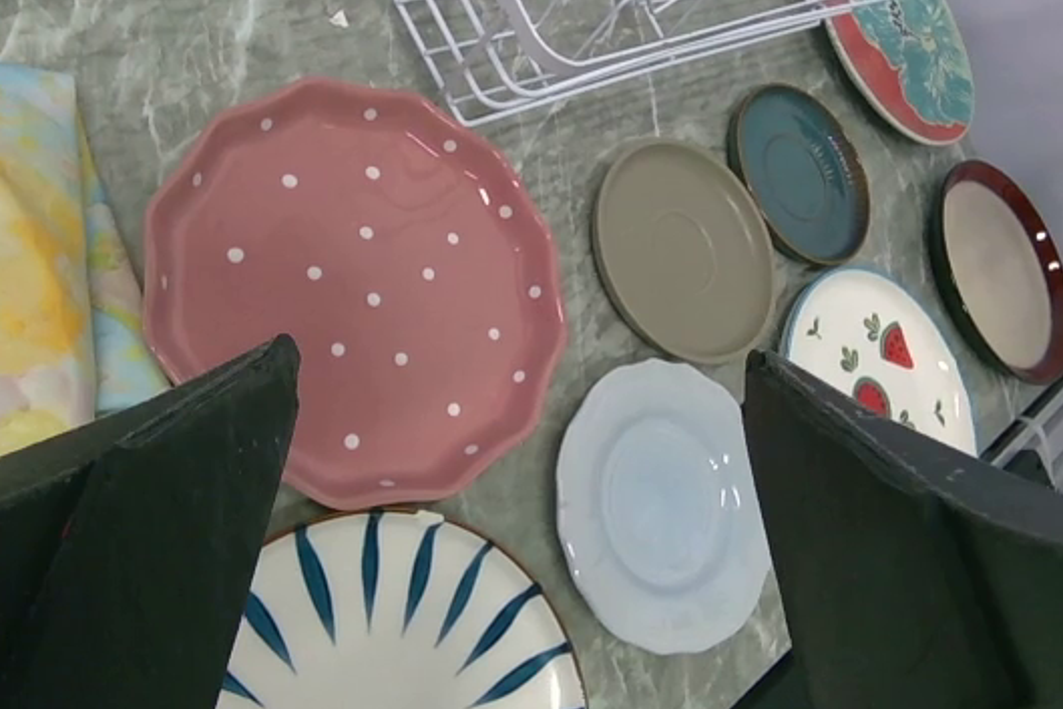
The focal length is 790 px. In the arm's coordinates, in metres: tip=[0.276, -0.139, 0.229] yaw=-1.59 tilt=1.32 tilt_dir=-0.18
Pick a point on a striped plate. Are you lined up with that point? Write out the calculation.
Striped plate: pixel (394, 631)
Where the gripper would land if lowered vertically: (254, 482)
Offset right in the picture ~ 0.066 m
Offset up in the picture ~ -0.055 m
Picture right, in the arm's axes = (cos(yaw), sin(yaw)) = (cos(-1.59), sin(-1.59)) = (-0.019, -1.000)
Picture up, in the arm's axes = (-sin(yaw), cos(yaw)) = (1.000, -0.019)
Move = offset right * picture right + offset up * picture up = 0.066 * (-0.019, -1.000) + (-0.055) * (1.000, -0.019) = (-0.056, -0.065) m
Goal = tip + move = (0.276, -0.139) + (-0.056, -0.065) = (0.220, -0.204) m
Distance to move = sqrt((-0.056)**2 + (-0.065)**2) = 0.086 m
Lined up (within 0.02 m)? 0.086 >= 0.02, so no
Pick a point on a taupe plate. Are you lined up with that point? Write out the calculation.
Taupe plate: pixel (680, 233)
Where the gripper would land if lowered vertically: (254, 482)
Offset right in the picture ~ 0.230 m
Offset up in the picture ~ 0.170 m
Picture right, in the arm's axes = (cos(yaw), sin(yaw)) = (cos(-1.59), sin(-1.59)) = (-0.019, -1.000)
Picture up, in the arm's axes = (-sin(yaw), cos(yaw)) = (1.000, -0.019)
Move = offset right * picture right + offset up * picture up = 0.230 * (-0.019, -1.000) + 0.170 * (1.000, -0.019) = (0.166, -0.233) m
Goal = tip + move = (0.276, -0.139) + (0.166, -0.233) = (0.442, -0.372) m
Distance to move = sqrt(0.166**2 + (-0.233)**2) = 0.286 m
Lined up (within 0.02 m)? 0.286 >= 0.02, so no
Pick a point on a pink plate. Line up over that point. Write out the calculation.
Pink plate: pixel (336, 215)
Where the gripper would land if lowered vertically: (254, 482)
Offset right in the picture ~ 0.017 m
Offset up in the picture ~ 0.121 m
Picture right, in the arm's axes = (cos(yaw), sin(yaw)) = (cos(-1.59), sin(-1.59)) = (-0.019, -1.000)
Picture up, in the arm's axes = (-sin(yaw), cos(yaw)) = (1.000, -0.019)
Move = offset right * picture right + offset up * picture up = 0.017 * (-0.019, -1.000) + 0.121 * (1.000, -0.019) = (0.121, -0.019) m
Goal = tip + move = (0.276, -0.139) + (0.121, -0.019) = (0.397, -0.158) m
Distance to move = sqrt(0.121**2 + (-0.019)**2) = 0.122 m
Lined up already (within 0.02 m)? 0.122 >= 0.02, so no
